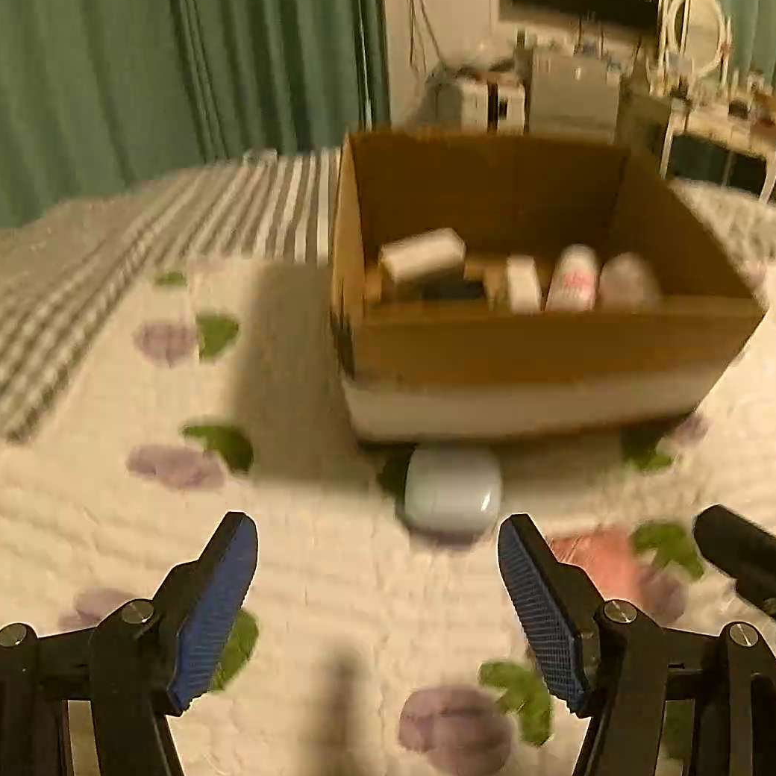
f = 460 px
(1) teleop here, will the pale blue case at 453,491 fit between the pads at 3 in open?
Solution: yes
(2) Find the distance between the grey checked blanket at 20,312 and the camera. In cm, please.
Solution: 24.8 cm
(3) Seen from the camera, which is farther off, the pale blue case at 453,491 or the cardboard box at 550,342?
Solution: the pale blue case
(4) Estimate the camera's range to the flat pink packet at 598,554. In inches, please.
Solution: 8.3 in
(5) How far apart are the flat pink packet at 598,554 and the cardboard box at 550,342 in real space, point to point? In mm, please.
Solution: 119 mm
